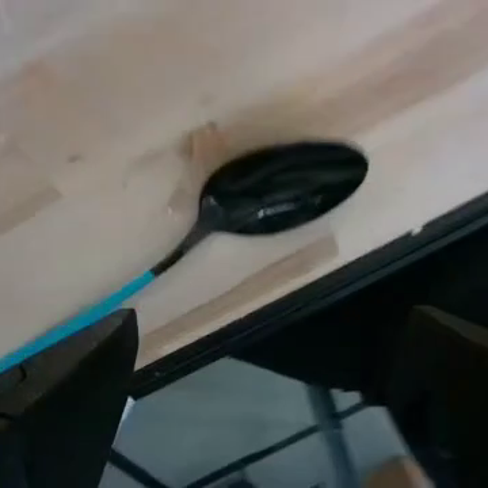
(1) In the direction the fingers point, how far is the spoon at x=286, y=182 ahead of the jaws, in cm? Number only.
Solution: 7.5
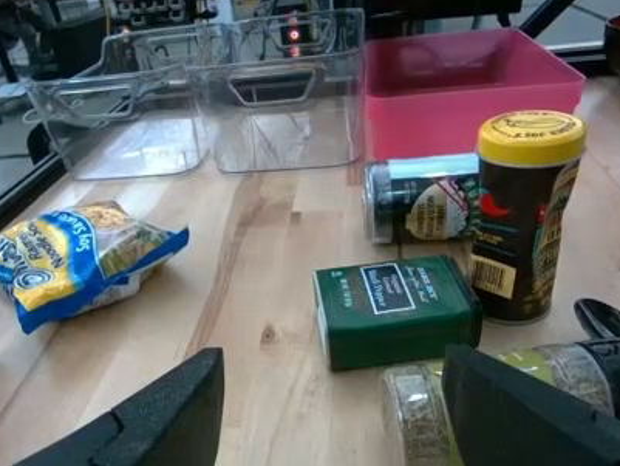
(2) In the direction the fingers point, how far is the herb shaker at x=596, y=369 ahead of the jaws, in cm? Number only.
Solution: 7.6
